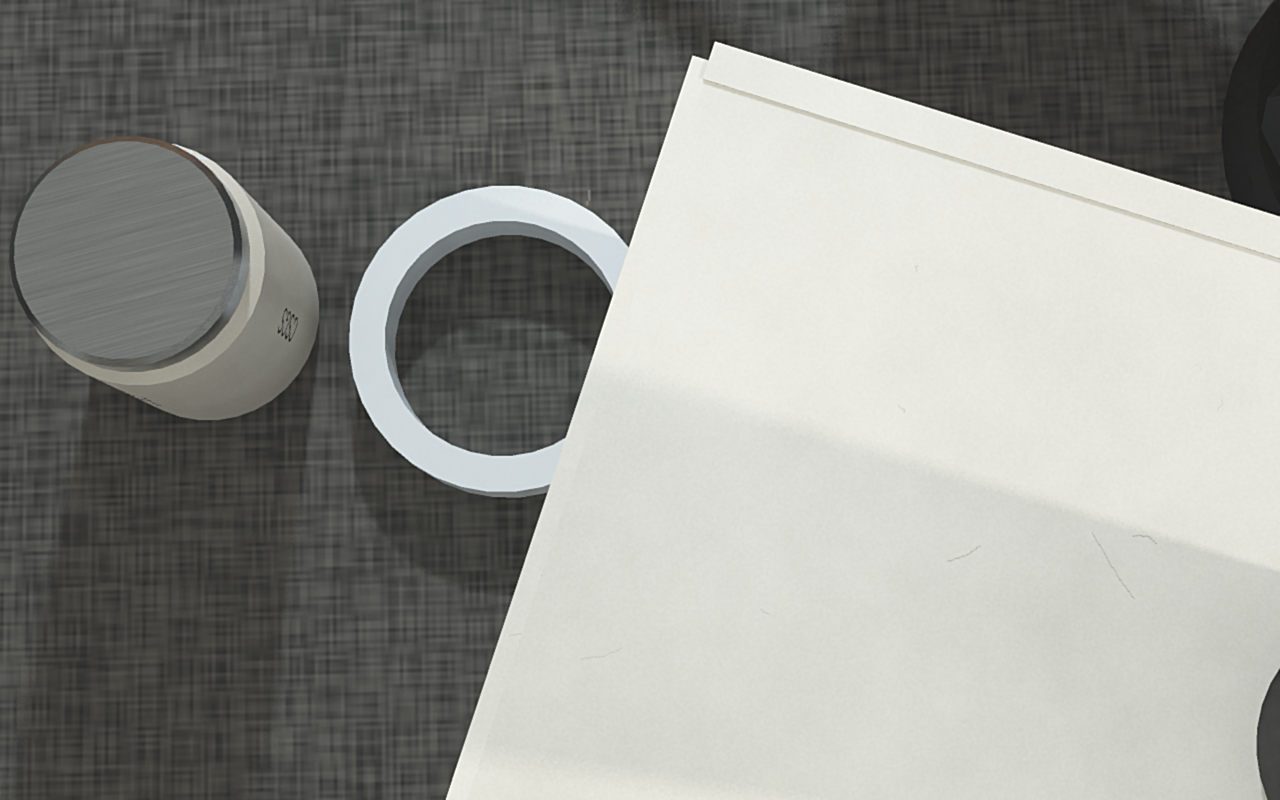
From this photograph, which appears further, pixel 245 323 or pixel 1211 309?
pixel 245 323

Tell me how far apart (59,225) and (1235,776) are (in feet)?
1.173

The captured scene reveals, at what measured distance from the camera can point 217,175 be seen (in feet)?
2.111

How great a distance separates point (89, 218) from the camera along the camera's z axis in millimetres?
625

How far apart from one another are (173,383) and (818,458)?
260 mm

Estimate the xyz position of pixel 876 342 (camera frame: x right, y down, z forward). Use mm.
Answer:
(48, -12, 451)

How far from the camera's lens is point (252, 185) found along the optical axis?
2.444ft

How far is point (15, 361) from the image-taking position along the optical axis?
2.429 feet

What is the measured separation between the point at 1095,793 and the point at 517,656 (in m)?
0.117

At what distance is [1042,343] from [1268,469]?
0.168 feet

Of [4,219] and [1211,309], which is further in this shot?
[4,219]

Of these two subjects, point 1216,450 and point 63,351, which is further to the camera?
point 63,351

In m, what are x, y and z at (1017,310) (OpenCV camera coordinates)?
(0.076, -0.018, 0.451)

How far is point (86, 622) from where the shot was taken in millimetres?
729

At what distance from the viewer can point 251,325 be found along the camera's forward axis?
2.121 feet

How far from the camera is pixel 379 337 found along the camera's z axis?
2.340 feet

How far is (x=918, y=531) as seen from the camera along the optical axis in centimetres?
44.6

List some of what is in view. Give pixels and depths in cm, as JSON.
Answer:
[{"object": "jar", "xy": [163, 278], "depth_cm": 62.2}]
